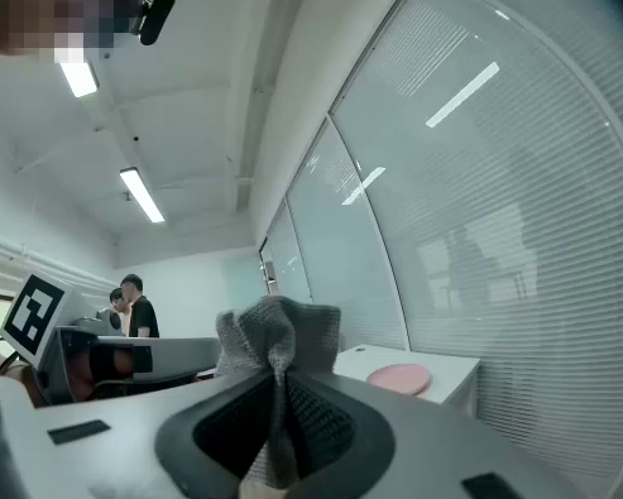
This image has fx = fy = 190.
How far off is the cloth near 277,320 from whoever took this picture? Roughly is fine. Answer: About 0.1 m.
How far is the spot at pixel 435,178 from me, looking through this camera? Roughly is fine. Answer: About 0.8 m.
What's the camera depth reading for the spot at pixel 245,235? Roughly is fine. Answer: About 3.9 m.
Camera-to-spot at pixel 260,183 range? Roughly is fine. Answer: About 3.0 m.
Which sits closer to the camera, the spot at pixel 422,212 or the spot at pixel 216,277, in this frame? Answer: The spot at pixel 422,212.
What distance separates the cloth near 277,320 from the spot at pixel 435,178? Roughly is fine. Answer: About 0.9 m.
How far back from the lens is the spot at pixel 192,274? Roughly is fine. Answer: About 3.3 m.
